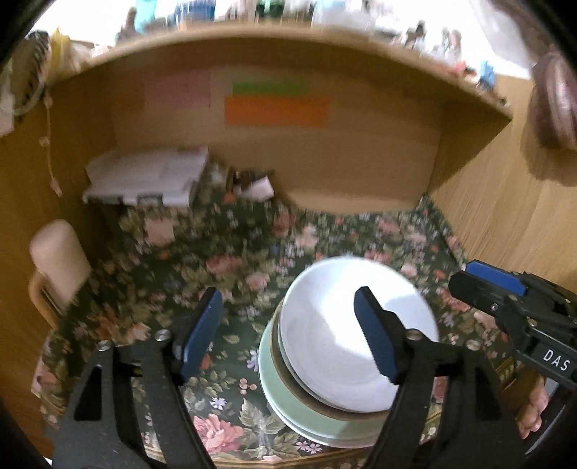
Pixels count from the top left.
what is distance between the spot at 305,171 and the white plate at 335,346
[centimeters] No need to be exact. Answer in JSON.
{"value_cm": 37}
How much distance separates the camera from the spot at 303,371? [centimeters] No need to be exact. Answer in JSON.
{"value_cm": 13}
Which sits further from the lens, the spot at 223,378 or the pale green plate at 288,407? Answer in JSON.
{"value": "spot at 223,378"}
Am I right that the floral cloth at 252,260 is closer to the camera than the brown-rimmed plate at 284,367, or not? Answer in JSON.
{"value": false}
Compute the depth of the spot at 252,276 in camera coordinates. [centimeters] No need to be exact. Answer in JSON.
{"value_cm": 33}
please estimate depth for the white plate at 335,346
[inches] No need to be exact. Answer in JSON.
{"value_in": 7}
